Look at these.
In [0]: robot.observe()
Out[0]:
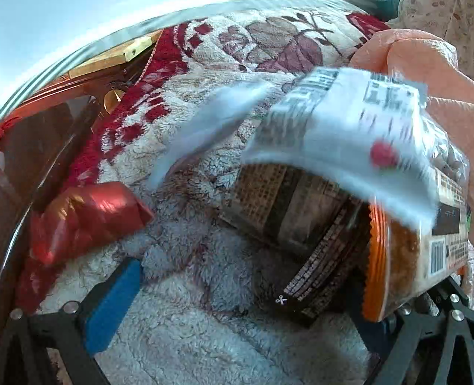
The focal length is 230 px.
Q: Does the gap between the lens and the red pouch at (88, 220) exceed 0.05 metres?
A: yes
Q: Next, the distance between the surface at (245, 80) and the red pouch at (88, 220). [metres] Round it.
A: 0.23 metres
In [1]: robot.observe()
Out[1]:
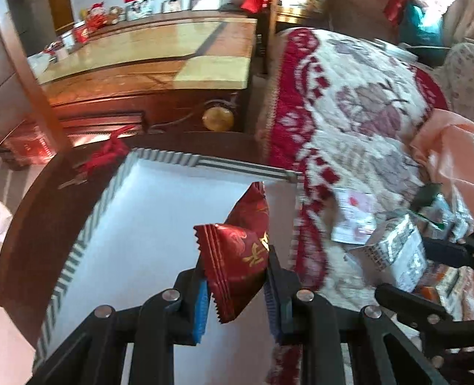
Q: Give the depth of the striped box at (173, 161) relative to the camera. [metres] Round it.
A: 0.29 metres
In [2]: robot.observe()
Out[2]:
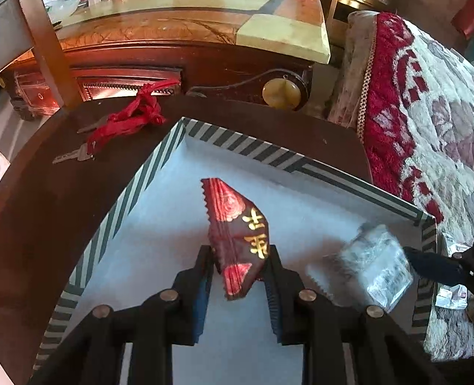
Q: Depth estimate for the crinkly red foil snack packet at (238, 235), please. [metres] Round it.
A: 0.09 metres
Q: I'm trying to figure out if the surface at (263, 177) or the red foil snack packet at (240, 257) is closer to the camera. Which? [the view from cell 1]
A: the red foil snack packet at (240, 257)
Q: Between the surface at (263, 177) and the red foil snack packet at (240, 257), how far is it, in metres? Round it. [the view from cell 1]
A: 0.18 metres
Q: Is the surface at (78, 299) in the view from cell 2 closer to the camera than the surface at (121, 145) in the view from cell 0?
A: yes
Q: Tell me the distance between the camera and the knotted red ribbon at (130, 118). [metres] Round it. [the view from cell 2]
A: 0.20 metres
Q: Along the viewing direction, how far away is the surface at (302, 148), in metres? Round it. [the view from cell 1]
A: 0.36 metres
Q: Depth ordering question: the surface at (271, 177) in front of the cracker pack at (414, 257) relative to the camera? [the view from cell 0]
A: no
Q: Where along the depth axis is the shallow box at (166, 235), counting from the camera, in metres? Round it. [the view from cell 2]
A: 0.15 metres
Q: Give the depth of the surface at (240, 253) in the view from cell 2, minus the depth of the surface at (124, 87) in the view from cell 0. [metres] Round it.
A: -0.34 metres
